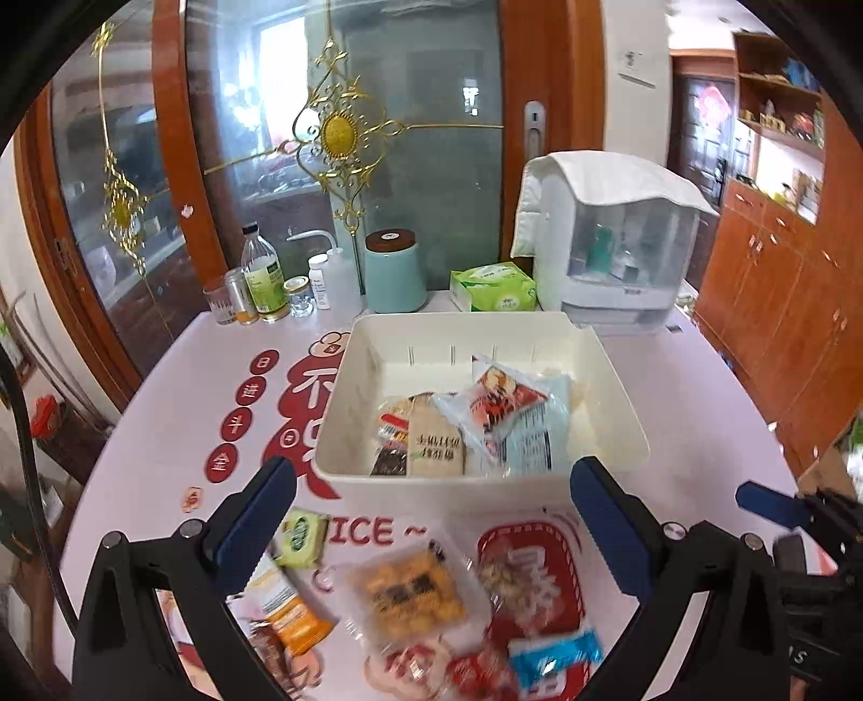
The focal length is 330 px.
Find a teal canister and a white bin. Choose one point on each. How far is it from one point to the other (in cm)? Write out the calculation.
Teal canister: pixel (394, 268), depth ≈ 52.3 cm
White bin: pixel (397, 354), depth ≈ 46.9 cm
Gap in the image plane ≈ 14.2 cm
Depth gap = 52.3 − 46.9 = 5.4 cm
Distance = √(gap in the image plane² + depth gap²) = √(14.2² + 5.4²) = 15.2 cm
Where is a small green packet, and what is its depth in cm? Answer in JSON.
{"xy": [301, 534], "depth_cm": 28.2}
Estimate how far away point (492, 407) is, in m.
0.306
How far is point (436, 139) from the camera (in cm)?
48.5
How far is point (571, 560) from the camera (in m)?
0.262
